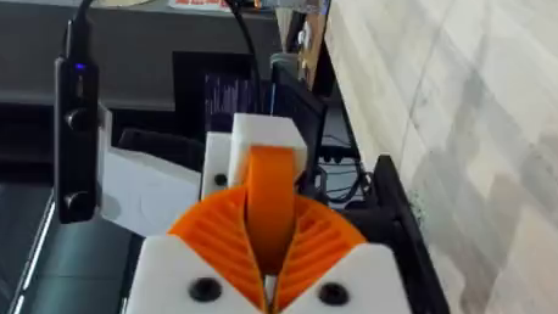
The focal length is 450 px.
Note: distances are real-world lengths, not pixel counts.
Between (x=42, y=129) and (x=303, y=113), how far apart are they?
288.0 centimetres

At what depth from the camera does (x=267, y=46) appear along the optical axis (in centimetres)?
302.2

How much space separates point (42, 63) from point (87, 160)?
3262 millimetres

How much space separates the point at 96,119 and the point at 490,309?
0.985 ft

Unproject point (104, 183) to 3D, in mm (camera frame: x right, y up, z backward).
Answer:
(-129, -19, -323)

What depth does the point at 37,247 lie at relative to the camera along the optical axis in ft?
11.231

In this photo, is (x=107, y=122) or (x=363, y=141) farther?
(x=363, y=141)

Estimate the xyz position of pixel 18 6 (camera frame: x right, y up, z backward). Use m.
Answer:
(-1.724, 0.998, -2.902)

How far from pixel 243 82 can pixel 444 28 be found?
794 millimetres

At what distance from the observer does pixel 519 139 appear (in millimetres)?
279

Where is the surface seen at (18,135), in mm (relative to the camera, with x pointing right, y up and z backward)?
(-1907, 156, -3188)

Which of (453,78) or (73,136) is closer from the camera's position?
(73,136)

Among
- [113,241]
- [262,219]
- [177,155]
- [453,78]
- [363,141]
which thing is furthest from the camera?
[113,241]

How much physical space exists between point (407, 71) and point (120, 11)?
295.8 cm

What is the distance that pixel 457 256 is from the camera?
13.46 inches

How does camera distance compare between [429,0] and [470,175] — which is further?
[429,0]

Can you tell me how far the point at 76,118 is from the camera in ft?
1.010

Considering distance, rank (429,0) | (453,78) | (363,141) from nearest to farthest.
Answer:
(453,78) → (429,0) → (363,141)

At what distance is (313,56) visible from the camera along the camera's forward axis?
151.1 cm

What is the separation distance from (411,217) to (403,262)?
0.042 metres

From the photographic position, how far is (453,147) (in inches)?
14.09

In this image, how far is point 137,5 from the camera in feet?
10.086

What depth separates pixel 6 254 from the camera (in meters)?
3.136
